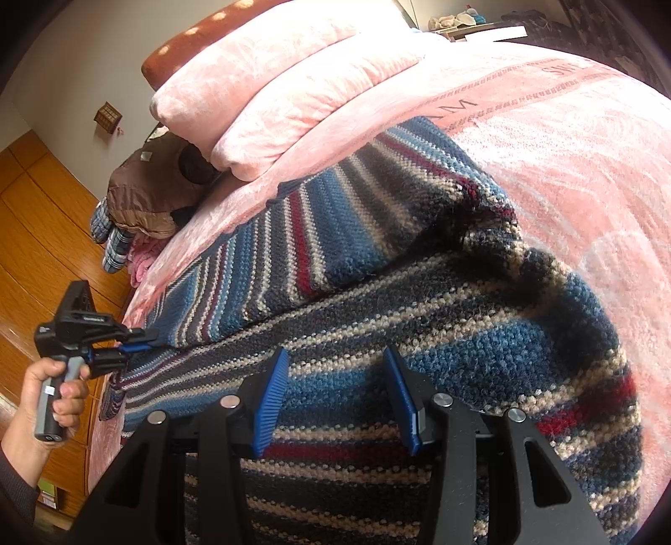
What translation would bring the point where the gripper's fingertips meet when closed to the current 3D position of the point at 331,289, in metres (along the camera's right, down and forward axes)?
(-0.003, -0.034, 0.029)

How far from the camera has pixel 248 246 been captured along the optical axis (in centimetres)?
25.9

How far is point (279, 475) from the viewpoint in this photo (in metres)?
0.110

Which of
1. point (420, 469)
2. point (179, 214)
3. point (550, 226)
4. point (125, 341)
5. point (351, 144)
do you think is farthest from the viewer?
point (179, 214)

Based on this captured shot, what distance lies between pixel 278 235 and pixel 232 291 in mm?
68

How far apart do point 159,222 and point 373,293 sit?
33.38 inches

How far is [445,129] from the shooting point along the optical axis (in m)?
0.208

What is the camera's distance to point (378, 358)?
123 mm

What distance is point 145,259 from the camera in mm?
846

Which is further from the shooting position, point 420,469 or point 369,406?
point 369,406

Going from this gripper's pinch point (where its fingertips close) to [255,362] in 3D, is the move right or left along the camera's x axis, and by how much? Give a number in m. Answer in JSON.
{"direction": "left", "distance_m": 0.058}

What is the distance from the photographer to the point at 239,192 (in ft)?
1.650

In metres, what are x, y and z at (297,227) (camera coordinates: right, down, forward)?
(-0.032, -0.051, 0.220)

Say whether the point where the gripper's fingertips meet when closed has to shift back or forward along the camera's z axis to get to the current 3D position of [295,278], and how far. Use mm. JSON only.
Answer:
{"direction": "forward", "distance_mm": 45}

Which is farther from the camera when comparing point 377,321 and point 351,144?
point 351,144

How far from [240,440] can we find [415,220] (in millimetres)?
126

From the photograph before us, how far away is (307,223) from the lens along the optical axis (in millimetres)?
215

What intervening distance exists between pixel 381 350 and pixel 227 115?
57.3 cm

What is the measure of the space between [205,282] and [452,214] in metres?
0.267

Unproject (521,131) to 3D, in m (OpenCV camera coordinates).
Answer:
(0.161, -0.133, 0.148)

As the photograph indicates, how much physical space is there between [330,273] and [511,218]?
0.350ft

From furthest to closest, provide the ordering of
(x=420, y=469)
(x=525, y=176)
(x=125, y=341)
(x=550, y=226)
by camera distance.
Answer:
(x=125, y=341) > (x=525, y=176) > (x=550, y=226) > (x=420, y=469)

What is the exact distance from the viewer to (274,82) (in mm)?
421

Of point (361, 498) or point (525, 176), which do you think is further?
point (525, 176)

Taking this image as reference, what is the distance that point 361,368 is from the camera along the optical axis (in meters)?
0.125

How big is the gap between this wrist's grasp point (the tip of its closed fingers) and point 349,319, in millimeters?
26

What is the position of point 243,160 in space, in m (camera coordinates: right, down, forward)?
(-0.187, -0.256, 0.460)
